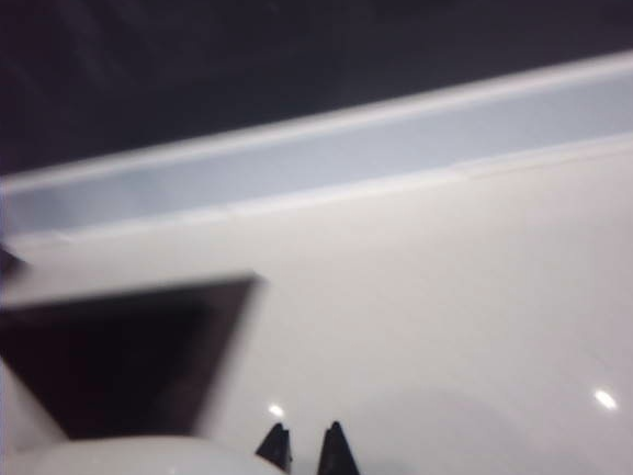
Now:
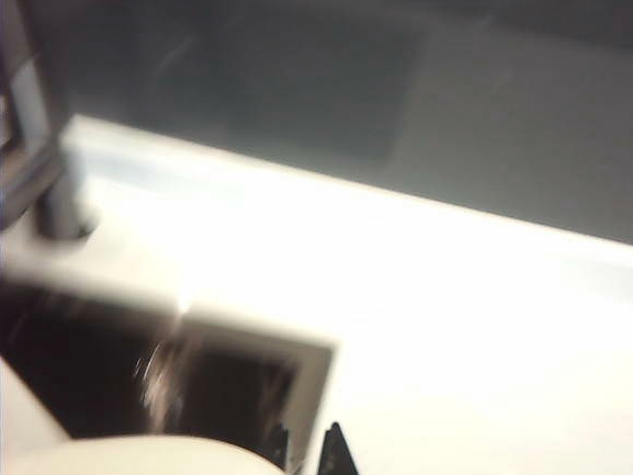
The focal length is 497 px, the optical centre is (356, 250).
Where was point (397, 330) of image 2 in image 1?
[336, 249]
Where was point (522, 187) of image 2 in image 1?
[428, 57]
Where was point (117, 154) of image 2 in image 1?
[40, 183]
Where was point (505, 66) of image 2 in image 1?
out of view
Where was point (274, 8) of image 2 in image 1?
out of view
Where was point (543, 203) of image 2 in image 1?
[459, 67]
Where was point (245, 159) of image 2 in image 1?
[154, 145]
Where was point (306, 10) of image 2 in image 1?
out of view
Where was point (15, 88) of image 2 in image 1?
out of view
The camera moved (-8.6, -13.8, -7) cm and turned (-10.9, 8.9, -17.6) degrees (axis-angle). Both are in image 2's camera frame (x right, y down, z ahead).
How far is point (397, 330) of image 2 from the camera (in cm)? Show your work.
In image 1: (336, 249)
Lens distortion: small
Without the rotation = (336, 249) rotated by (10.9, -8.9, 17.6) degrees = (274, 135)
Shift in y = 135 - 330 = -195 px
Pixels from centre = 135 - 250 = -115 px
Depth = (focal length * move down - pixels from centre * move ahead) / shift = (497 * (-13.8) - (-115) * (-7)) / (-195) = (-6858.6 - 805) / (-195) = -7663.6 / (-195) = 39.3 cm
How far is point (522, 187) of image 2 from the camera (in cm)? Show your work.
In image 1: (428, 57)
Lens distortion: small
Without the rotation = (428, 57) rotated by (10.9, -8.9, 17.6) degrees = (428, -33)
Shift in y = -33 - 187 = -220 px
Pixels from centre = -33 - 250 = -283 px
Depth = (focal length * move down - pixels from centre * move ahead) / shift = (497 * (-13.8) - (-283) * (-7)) / (-220) = (-6858.6 - 1981) / (-220) = -8839.6 / (-220) = 40.2 cm
